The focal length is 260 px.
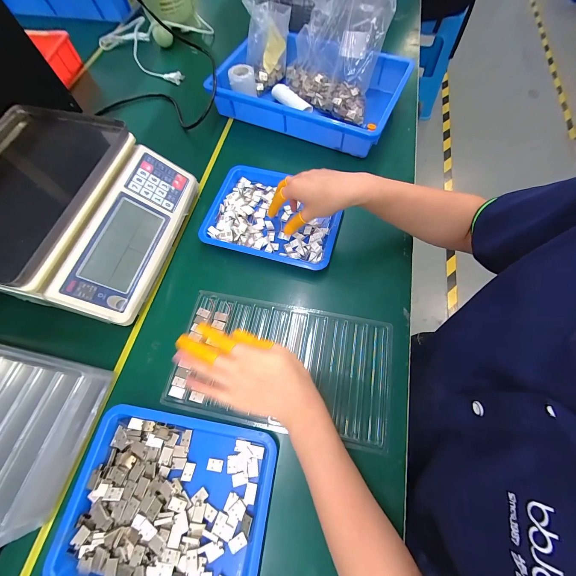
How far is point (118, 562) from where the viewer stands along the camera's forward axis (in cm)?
27.1

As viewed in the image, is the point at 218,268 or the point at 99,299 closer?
the point at 99,299

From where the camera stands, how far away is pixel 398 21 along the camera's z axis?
0.701 meters

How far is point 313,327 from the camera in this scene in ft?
1.237

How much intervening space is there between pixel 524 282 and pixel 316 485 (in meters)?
0.269

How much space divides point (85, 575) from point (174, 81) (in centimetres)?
86.7

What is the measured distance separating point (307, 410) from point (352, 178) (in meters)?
0.284

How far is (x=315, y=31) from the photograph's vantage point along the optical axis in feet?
1.656

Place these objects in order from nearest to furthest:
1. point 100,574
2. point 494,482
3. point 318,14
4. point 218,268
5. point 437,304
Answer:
point 494,482 → point 100,574 → point 218,268 → point 318,14 → point 437,304

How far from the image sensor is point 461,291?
116.8 cm

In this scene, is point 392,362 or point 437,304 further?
point 437,304

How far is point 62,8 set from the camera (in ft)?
2.390

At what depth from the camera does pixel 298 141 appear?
0.539 meters

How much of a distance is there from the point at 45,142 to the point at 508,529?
72.4 cm

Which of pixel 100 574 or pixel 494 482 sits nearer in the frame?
pixel 494 482

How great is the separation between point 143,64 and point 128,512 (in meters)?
1.015

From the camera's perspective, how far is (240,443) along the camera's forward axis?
1.045ft

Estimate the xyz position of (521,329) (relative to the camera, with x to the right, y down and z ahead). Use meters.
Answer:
(0.187, 0.033, 0.206)

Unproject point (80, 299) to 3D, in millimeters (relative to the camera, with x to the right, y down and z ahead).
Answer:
(-270, 15, 335)

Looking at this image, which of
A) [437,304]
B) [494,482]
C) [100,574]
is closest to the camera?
[494,482]

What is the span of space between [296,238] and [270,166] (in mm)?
251

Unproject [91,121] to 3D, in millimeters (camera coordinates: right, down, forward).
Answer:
(-305, -258, 400)

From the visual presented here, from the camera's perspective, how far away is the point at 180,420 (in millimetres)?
314
